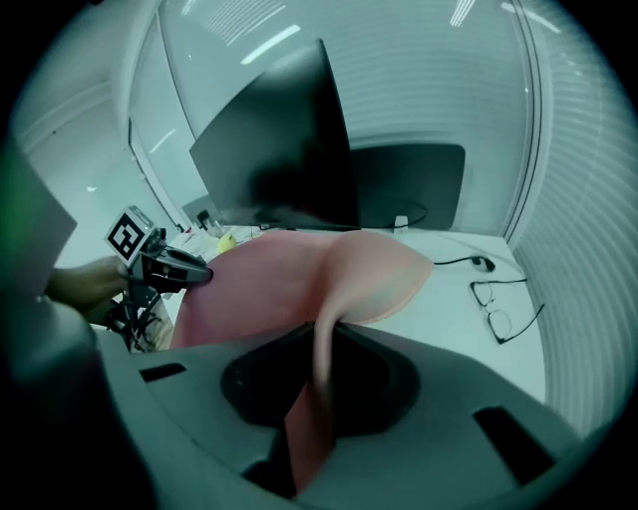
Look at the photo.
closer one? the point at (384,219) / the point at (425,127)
point at (425,127)
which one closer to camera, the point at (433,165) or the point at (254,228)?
point at (433,165)
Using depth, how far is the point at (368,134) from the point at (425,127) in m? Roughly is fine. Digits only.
0.14
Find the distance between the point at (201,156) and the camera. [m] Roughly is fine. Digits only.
0.39
